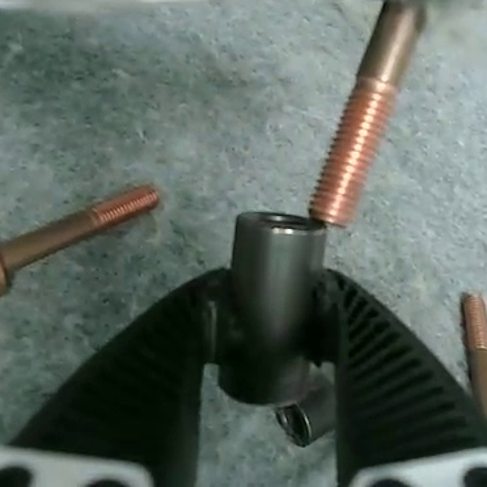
Q: How long is the copper bolt near x=399, y=22 from one end to the other?
Options: 44 millimetres | 26 millimetres
A: 44 millimetres
Q: Depth reading at the copper bolt near x=399, y=22?
Options: 248 millimetres | 114 millimetres
A: 114 millimetres
